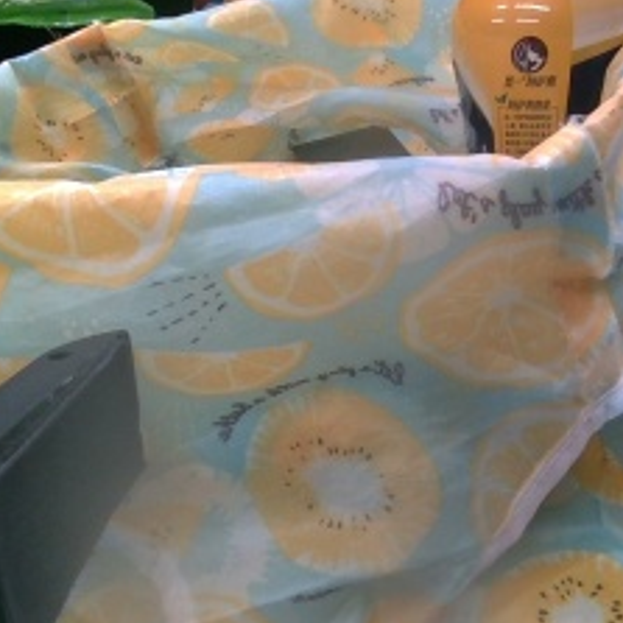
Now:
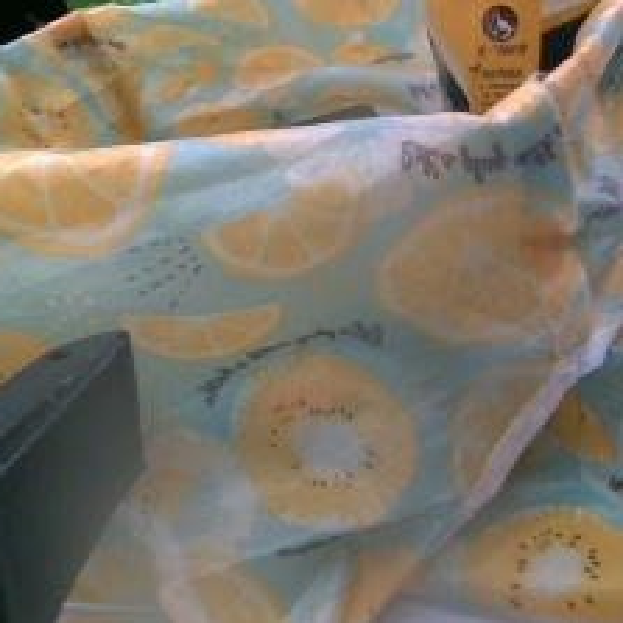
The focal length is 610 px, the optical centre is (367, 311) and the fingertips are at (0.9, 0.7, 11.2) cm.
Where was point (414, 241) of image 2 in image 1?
[445, 283]
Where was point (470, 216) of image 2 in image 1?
[504, 259]
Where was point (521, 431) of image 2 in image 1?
[544, 476]
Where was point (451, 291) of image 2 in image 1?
[477, 332]
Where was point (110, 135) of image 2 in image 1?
[124, 149]
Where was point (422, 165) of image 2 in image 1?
[459, 208]
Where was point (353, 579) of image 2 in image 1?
out of view
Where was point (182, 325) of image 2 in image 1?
[202, 362]
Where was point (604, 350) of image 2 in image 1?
out of view
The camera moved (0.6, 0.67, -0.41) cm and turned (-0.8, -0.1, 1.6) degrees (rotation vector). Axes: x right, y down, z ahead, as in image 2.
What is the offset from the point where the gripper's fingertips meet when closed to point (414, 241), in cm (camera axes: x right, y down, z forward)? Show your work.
Match in image 1: (445, 283)
Lens distortion: small
Without the rotation = (445, 283) rotated by (0.8, 0.1, -1.6) degrees = (445, 272)
Parallax in x = 445 - 414 = 31 px
Pixels from centre = 445 - 367 = 78 px
Depth = (focal length · move right - pixels from centre · move ahead) / parallax = (610 · 0.6 - 78 · (-0.41)) / 31 = (366 - (-31.98)) / 31 = 397.98 / 31 = 12.8 cm
Right of the camera = (x - centre x) · depth / focal length = (414 - 367) · 12.8 / 610 = 1.0 cm
Down from the camera = (y - centre y) · depth / focal length = (241 - 311) · 12.8 / 610 = -1.5 cm
Offset = (right, down, depth) - fingertips = (1.0, -1.5, 12.8) - (0.9, 0.7, 11.2) = (0.1, -2.2, 1.6) cm
If I closed now, would that point be between the fingertips? no
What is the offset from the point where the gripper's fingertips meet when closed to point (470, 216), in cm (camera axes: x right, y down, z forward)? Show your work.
Match in image 1: (504, 259)
Lens distortion: small
Without the rotation = (504, 259) rotated by (0.8, 0.1, -1.6) degrees = (504, 247)
Parallax in x = 504 - 470 = 34 px
Pixels from centre = 504 - 367 = 137 px
Depth = (focal length · move right - pixels from centre · move ahead) / parallax = (610 · 0.6 - 137 · (-0.41)) / 34 = (366 - (-56.17)) / 34 = 422.17 / 34 = 12.4 cm
Right of the camera = (x - centre x) · depth / focal length = (470 - 367) · 12.4 / 610 = 2.1 cm
Down from the camera = (y - centre y) · depth / focal length = (216 - 311) · 12.4 / 610 = -1.9 cm
Offset = (right, down, depth) - fingertips = (2.1, -1.9, 12.4) - (0.9, 0.7, 11.2) = (1.2, -2.6, 1.2) cm
If I closed now, would that point be between the fingertips? no
